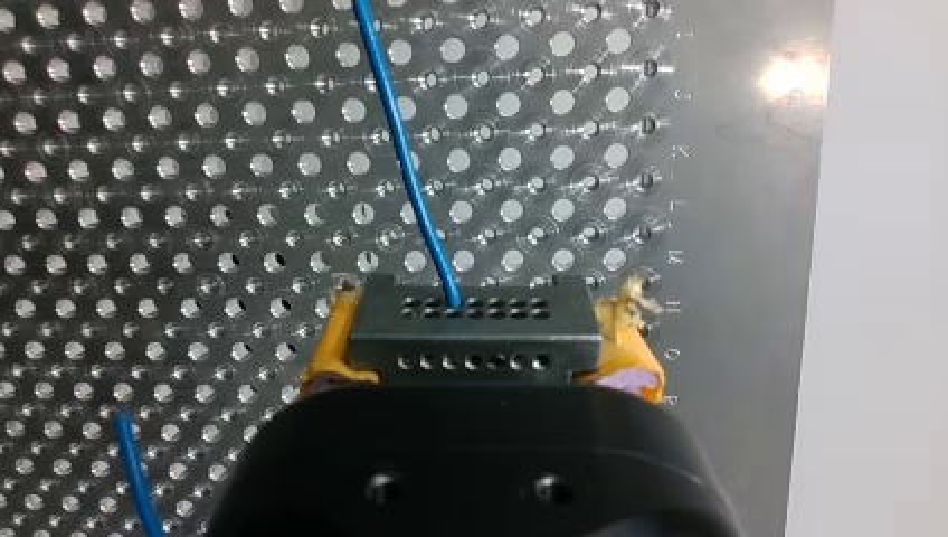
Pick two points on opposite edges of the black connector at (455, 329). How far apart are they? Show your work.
Physical size ~ 4.4 cm
Endpoints: (352, 328), (600, 331)
Size in the image = sqrt((600 - 352)**2 + (331 - 328)**2) = 248 px
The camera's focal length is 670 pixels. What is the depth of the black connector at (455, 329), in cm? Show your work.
Distance from the camera = focal length * physical size / size in the image = 670 * 4.4 / 248 = 11.9 cm
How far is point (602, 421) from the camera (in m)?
0.081
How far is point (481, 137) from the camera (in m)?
0.258
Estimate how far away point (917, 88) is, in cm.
24.5
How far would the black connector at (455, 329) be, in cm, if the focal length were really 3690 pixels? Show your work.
Distance from the camera = focal length * physical size / size in the image = 3690 * 4.4 / 248 = 65.5 cm
